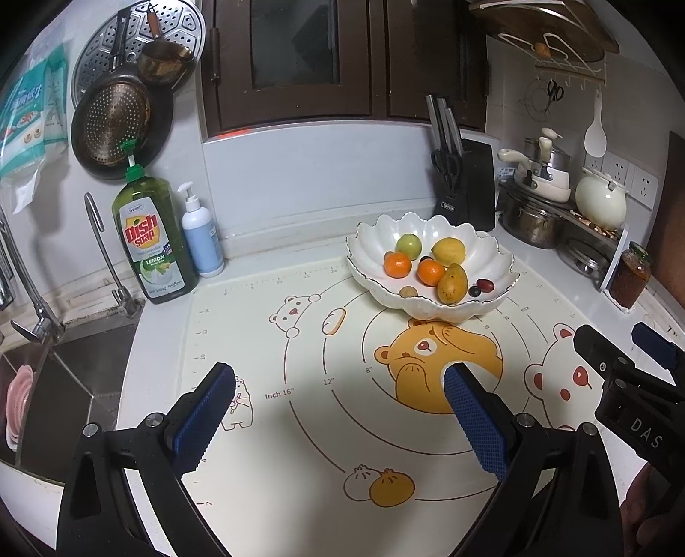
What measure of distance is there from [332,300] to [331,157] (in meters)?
0.301

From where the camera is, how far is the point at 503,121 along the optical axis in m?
0.546

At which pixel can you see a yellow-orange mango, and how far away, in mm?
(452, 283), 359 mm

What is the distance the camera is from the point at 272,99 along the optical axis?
0.432 m

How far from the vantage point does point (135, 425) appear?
0.744 feet

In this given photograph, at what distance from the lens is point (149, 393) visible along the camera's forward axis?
267mm

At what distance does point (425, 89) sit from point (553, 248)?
1.823 feet

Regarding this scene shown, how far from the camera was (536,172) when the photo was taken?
1.566 feet

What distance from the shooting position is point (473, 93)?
53.7 centimetres

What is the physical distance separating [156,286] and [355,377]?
14.82 inches

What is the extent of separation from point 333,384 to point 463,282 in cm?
24.0

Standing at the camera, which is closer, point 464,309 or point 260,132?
point 464,309

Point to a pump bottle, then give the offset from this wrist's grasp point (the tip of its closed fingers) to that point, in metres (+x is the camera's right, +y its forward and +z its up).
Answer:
(201, 240), offset (-0.248, 0.294, 0.126)

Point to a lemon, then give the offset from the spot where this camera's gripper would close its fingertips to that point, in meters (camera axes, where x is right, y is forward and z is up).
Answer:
[448, 251], offset (0.193, 0.302, 0.105)

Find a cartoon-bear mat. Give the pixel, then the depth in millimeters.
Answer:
[300, 429], 248 millimeters

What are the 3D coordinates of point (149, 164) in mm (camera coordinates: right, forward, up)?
(-359, 360, 239)

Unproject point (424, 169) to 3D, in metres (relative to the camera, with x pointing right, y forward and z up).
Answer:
(0.211, 0.575, 0.300)

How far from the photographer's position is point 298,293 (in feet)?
1.405

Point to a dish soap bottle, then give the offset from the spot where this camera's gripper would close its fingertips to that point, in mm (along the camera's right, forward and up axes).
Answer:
[150,244], offset (-312, 219, 111)

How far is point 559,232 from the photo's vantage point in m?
0.520

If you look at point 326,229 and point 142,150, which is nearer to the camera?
point 142,150

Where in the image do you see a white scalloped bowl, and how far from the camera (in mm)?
[368,240], 474 mm

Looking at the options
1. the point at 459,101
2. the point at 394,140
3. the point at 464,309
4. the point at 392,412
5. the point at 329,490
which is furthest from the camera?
the point at 459,101
